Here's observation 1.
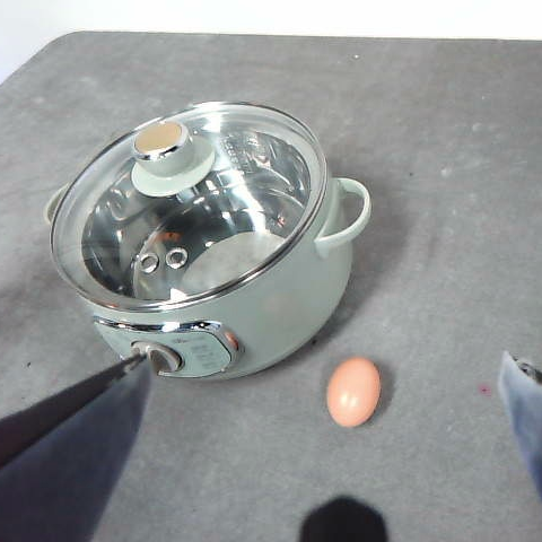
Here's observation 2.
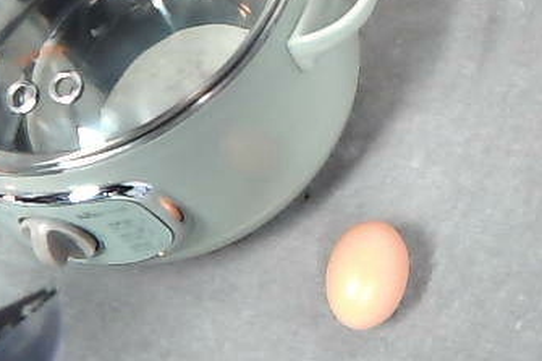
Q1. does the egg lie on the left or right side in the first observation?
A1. Right

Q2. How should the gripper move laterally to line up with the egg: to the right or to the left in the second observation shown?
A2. Right

